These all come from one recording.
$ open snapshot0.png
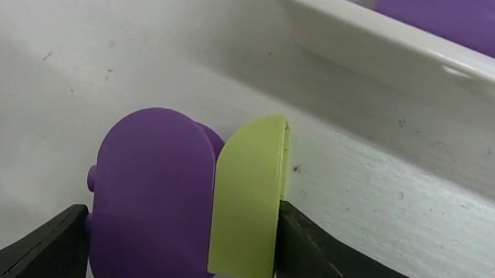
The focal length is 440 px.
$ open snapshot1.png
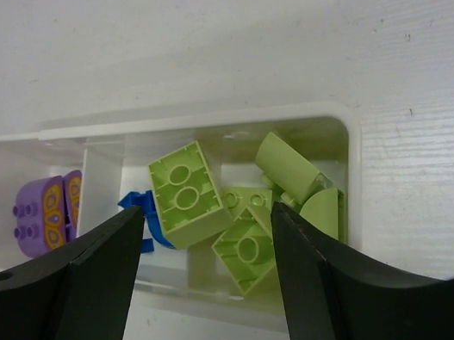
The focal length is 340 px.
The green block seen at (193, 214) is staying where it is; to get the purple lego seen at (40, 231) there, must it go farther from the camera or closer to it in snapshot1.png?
closer

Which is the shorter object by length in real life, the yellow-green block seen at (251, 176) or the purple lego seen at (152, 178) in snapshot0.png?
yellow-green block

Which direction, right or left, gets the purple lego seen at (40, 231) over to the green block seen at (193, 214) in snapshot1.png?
right

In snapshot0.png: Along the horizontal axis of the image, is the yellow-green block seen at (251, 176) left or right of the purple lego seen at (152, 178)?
right

